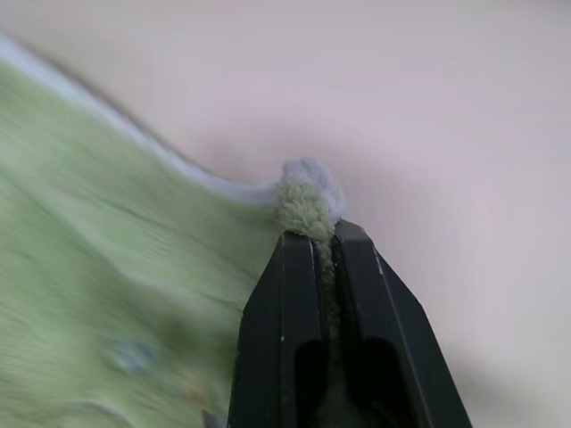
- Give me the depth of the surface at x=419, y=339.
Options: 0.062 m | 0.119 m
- 0.062 m
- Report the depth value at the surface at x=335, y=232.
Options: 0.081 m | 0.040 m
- 0.081 m
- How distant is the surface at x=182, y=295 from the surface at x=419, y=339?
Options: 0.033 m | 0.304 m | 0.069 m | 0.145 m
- 0.069 m
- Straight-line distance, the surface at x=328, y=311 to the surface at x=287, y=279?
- 0.012 m
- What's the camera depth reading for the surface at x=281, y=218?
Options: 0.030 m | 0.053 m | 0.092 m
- 0.092 m
